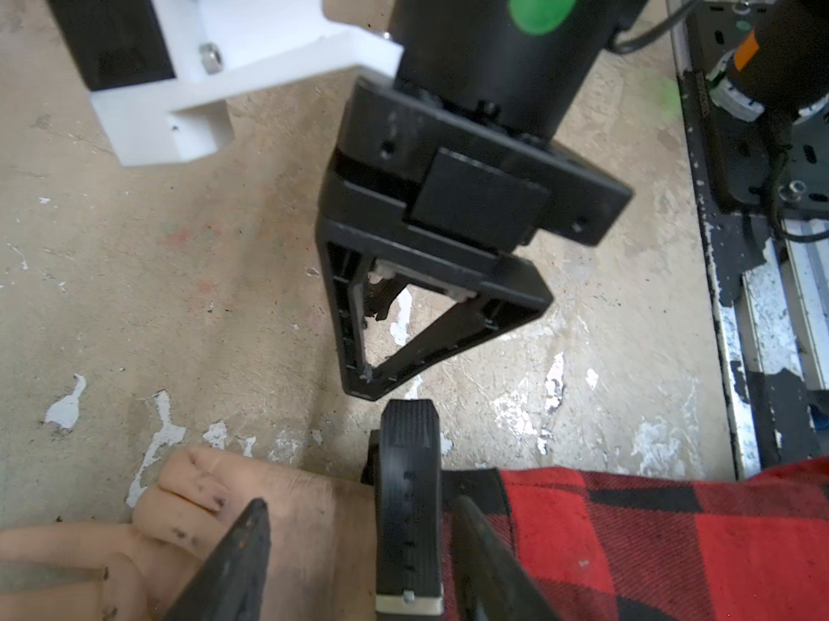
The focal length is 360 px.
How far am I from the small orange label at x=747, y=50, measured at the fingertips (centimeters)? Approximately 37.8cm.
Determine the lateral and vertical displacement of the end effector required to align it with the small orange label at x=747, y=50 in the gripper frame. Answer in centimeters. Right 26.5cm / up 12.9cm.
